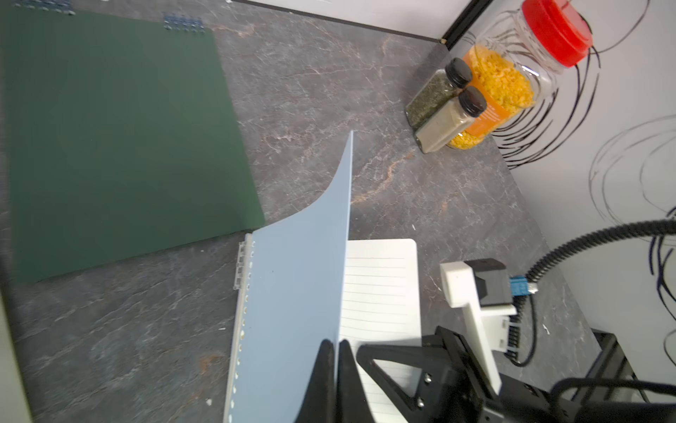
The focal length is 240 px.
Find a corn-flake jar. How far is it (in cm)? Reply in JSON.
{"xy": [536, 41], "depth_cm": 31.1}
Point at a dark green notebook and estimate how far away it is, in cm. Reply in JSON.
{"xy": [130, 175], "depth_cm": 22.8}
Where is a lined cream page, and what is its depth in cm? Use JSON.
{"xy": [381, 295], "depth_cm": 22.9}
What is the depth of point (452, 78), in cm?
35.2
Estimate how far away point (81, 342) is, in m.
0.181
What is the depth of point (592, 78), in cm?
44.3
